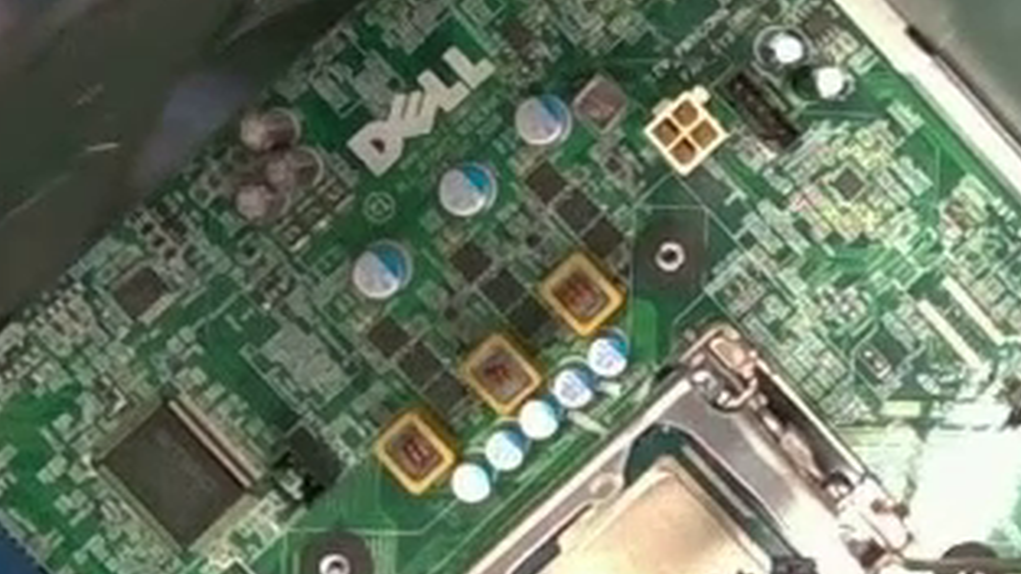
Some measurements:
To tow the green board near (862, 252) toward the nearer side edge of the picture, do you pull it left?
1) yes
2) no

2

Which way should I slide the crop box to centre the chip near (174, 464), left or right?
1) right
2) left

2

